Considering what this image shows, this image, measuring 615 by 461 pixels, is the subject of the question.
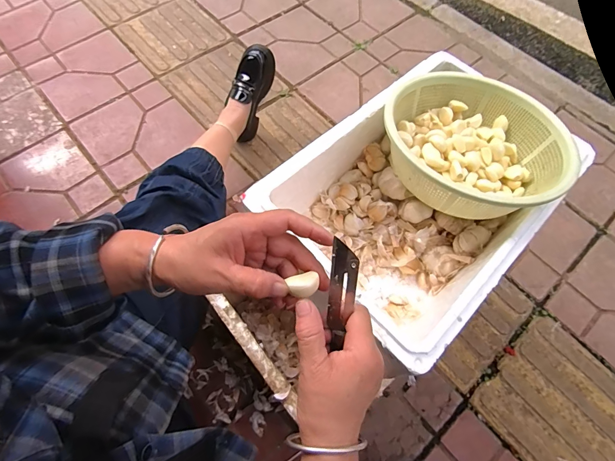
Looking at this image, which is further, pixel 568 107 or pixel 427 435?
pixel 568 107

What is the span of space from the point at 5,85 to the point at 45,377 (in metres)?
1.24

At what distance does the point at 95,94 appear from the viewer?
1.07 metres

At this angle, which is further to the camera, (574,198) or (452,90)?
(574,198)

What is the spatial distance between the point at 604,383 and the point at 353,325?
83.0 cm

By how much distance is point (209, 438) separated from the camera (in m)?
0.31

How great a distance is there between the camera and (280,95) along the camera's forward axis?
106.8 centimetres

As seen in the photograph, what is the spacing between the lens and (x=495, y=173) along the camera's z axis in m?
0.50

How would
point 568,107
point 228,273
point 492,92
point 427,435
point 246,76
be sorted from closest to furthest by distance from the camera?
point 228,273 < point 492,92 < point 427,435 < point 246,76 < point 568,107

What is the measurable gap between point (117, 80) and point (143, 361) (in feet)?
3.46

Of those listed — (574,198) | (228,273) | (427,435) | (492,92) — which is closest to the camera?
(228,273)

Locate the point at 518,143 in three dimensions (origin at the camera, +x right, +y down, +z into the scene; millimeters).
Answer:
(332, -137, 537)

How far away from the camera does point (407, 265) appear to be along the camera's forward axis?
54.6cm

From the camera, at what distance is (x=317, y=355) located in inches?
10.18

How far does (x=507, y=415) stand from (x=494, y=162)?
556mm

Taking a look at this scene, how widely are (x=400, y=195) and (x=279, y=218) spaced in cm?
32.0

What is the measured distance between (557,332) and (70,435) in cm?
93.9

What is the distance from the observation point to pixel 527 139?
0.53m

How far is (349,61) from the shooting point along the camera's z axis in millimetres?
1137

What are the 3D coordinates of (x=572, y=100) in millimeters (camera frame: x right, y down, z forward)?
(862, -422, 1113)

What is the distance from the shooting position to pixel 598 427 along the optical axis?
72.2 centimetres

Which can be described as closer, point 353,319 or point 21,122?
point 353,319

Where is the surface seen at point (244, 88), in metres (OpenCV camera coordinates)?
(-0.157, -0.357, 0.858)
